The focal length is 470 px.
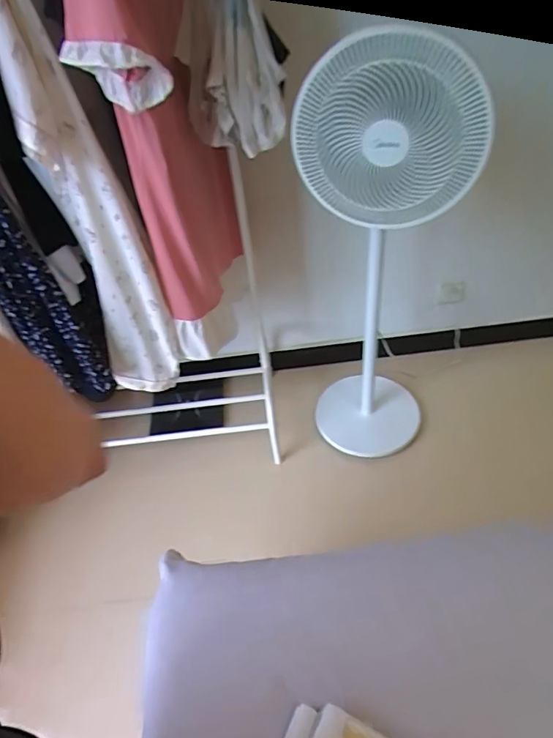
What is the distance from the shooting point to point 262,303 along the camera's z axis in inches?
57.82

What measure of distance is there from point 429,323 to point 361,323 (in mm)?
238

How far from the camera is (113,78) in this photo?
0.645 meters

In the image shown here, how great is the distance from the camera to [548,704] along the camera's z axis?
646mm

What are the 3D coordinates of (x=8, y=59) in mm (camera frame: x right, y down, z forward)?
(-374, -431, 659)

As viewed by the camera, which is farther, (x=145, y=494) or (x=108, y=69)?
(x=145, y=494)

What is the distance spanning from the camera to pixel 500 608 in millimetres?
705

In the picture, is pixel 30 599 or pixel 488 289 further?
pixel 488 289

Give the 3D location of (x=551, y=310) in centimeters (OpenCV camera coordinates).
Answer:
(88.3, -18.6, 151.2)

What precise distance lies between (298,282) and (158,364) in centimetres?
51.0

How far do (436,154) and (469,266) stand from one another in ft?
2.242

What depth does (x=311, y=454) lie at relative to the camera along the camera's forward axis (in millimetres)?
1466

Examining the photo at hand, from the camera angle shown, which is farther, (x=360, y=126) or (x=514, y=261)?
(x=514, y=261)

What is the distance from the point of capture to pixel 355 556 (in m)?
0.751

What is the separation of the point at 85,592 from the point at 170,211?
1.030 m

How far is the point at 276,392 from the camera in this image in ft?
5.230

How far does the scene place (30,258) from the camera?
32.76 inches

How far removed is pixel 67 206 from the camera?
2.731 feet

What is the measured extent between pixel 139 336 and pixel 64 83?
1.594 ft

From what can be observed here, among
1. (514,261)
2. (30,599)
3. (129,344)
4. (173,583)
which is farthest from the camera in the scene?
(514,261)

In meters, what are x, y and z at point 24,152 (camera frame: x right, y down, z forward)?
(-0.382, -0.328, 0.715)

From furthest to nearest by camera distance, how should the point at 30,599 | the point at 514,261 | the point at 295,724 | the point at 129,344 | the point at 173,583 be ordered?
the point at 514,261 > the point at 30,599 > the point at 129,344 > the point at 173,583 > the point at 295,724

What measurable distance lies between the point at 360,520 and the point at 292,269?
0.761 m
